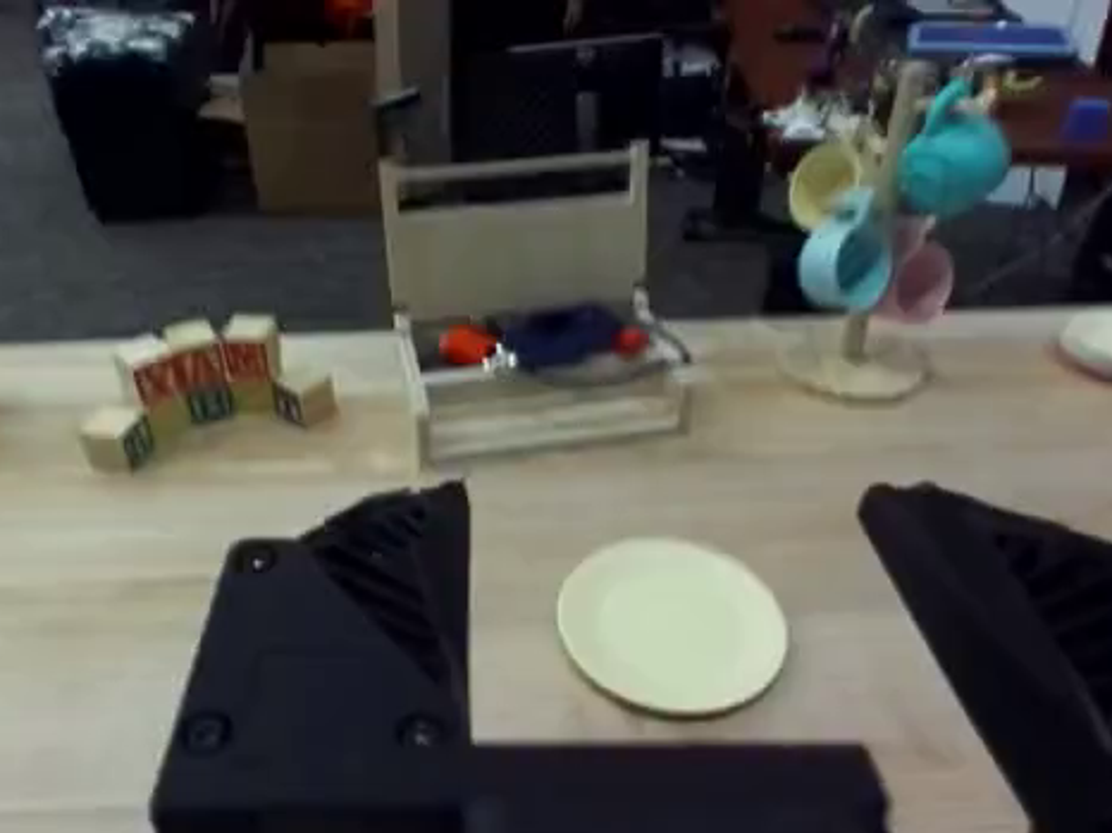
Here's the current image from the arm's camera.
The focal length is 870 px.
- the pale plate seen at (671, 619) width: 11 cm
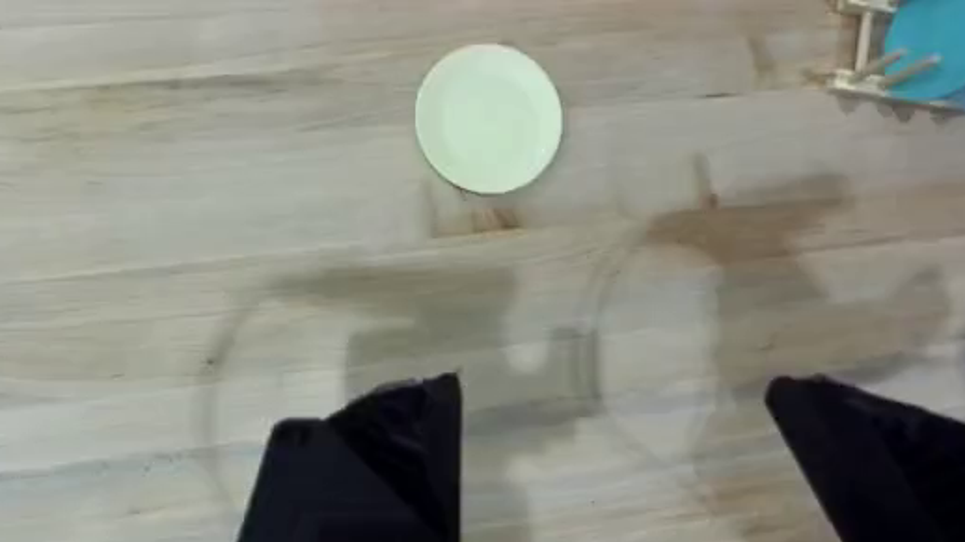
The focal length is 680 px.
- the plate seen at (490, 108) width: 11 cm
